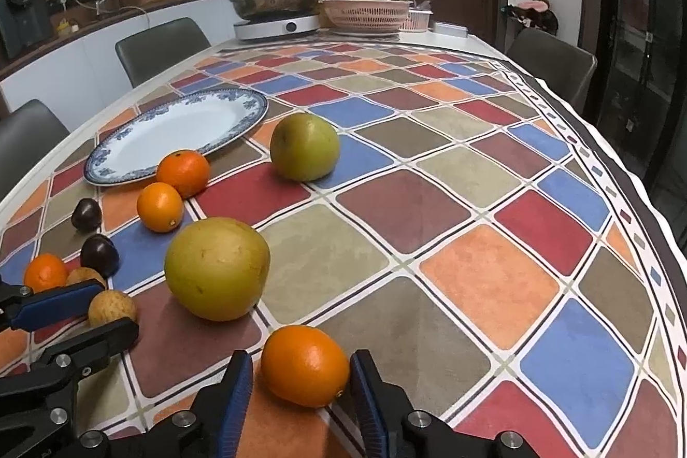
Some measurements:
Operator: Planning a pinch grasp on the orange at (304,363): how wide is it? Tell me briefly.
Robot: Just about 3.4 centimeters.
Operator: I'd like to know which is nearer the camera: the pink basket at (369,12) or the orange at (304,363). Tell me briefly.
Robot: Looks like the orange.
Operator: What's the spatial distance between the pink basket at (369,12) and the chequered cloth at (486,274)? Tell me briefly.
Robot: It comes to 73.3 centimeters.
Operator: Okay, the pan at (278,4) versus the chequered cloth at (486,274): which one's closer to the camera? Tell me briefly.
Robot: The chequered cloth, it seems.
